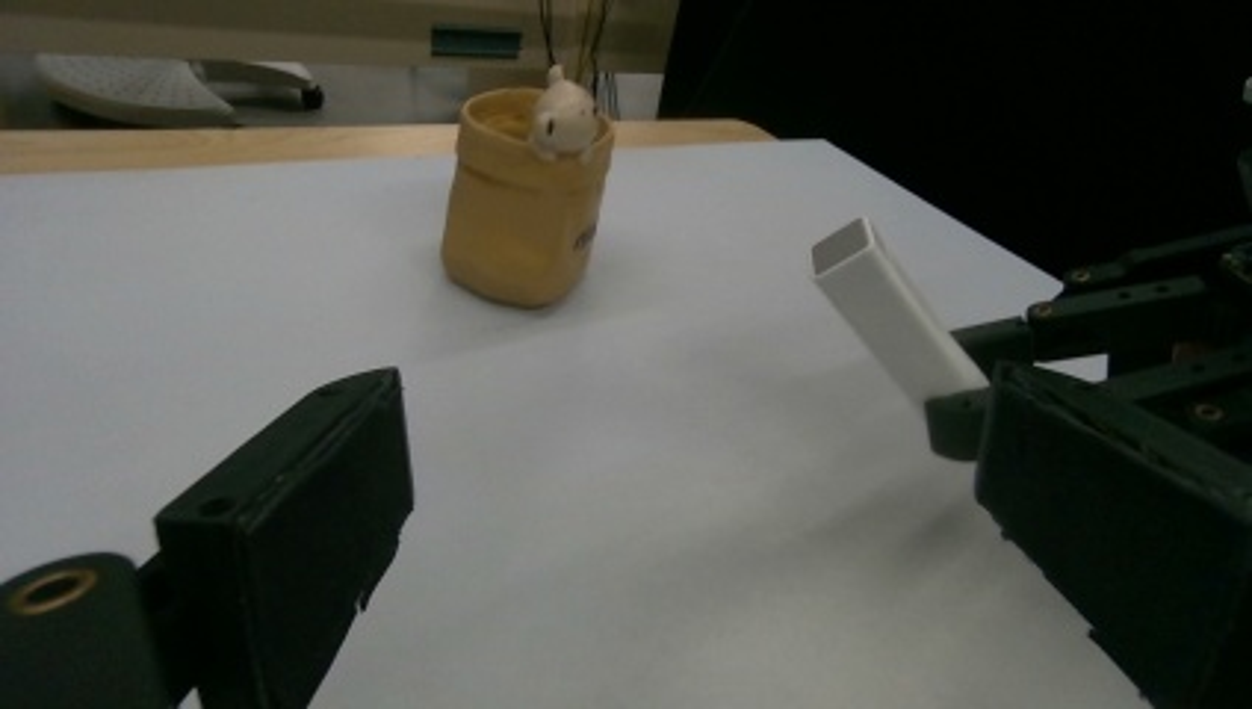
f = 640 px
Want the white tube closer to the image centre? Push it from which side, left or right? right
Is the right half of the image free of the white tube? no
